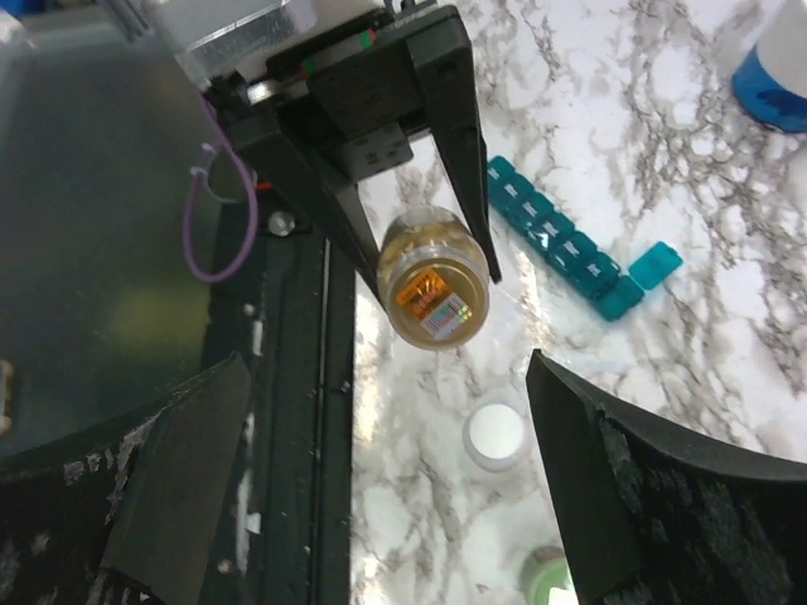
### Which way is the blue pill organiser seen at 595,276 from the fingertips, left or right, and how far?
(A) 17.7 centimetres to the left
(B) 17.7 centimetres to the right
B

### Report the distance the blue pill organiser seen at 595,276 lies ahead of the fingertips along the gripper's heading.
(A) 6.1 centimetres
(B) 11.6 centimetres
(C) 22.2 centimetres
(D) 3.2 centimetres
C

